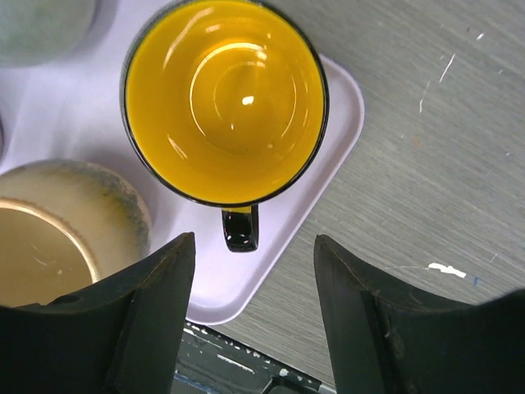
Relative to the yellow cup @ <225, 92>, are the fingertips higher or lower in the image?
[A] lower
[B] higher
A
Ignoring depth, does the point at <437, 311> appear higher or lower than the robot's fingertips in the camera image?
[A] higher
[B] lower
B
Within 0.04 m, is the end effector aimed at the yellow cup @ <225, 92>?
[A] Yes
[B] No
A
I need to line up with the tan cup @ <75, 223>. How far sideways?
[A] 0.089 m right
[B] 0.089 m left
B
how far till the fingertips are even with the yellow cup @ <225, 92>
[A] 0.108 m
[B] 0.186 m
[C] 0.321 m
A
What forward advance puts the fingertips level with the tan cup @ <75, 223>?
0.012 m
